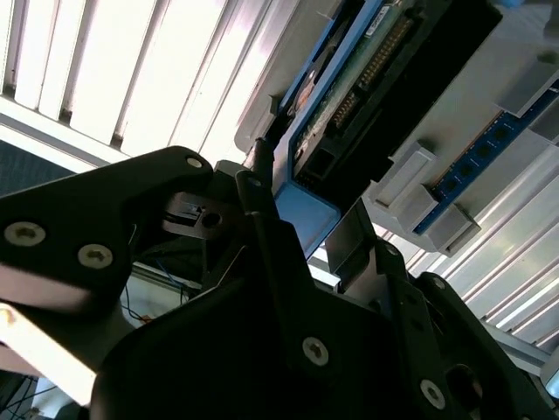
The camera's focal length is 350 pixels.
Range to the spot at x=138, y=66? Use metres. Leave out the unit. 0.238
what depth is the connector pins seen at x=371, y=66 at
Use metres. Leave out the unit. 0.098
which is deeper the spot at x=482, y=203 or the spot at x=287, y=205 spot at x=482, y=203
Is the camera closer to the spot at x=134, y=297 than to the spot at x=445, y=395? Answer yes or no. no
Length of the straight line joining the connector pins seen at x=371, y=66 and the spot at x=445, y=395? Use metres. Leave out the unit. 0.083
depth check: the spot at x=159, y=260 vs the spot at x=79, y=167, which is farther spot at x=159, y=260
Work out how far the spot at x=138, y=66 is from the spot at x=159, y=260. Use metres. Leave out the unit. 1.053
